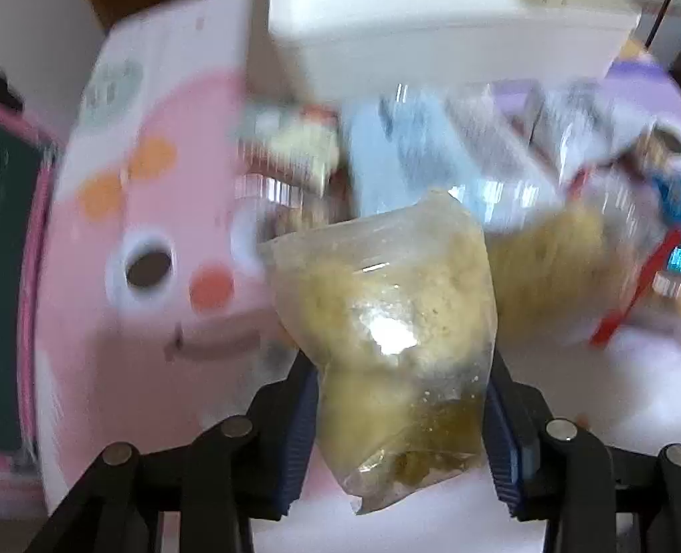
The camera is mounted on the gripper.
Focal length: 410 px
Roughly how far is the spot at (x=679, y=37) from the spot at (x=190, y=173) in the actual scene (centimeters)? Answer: Approximately 176.7 centimeters.
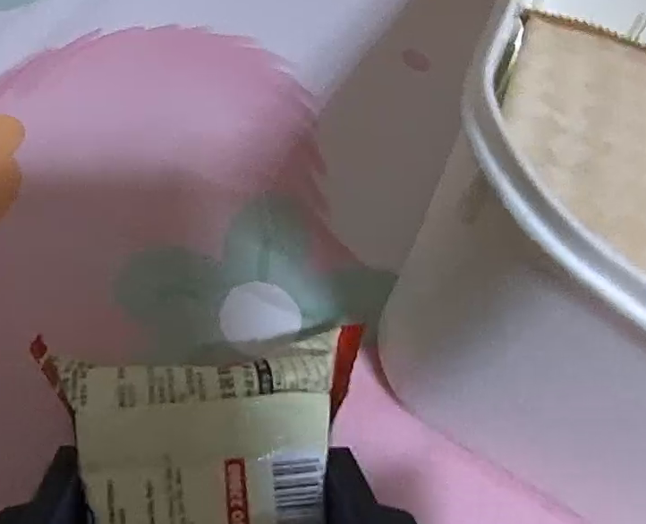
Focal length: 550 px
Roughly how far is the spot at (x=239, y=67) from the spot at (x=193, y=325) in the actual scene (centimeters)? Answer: Approximately 10.1 centimeters.
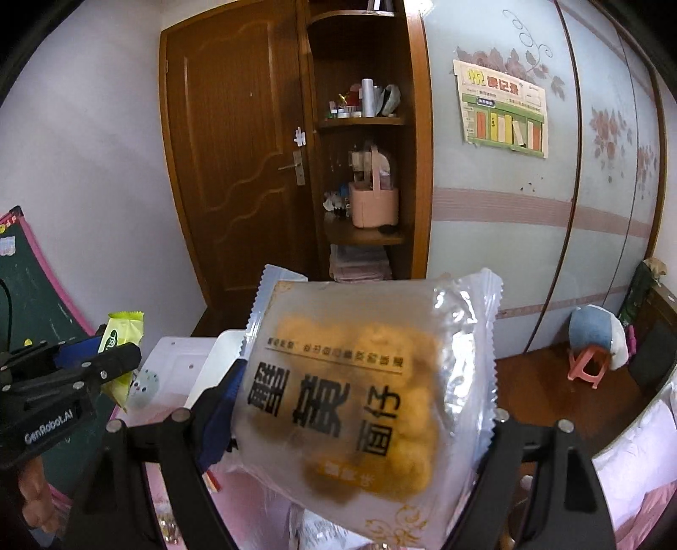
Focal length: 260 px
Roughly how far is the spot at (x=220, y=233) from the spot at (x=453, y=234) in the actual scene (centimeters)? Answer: Approximately 128.2 centimeters.
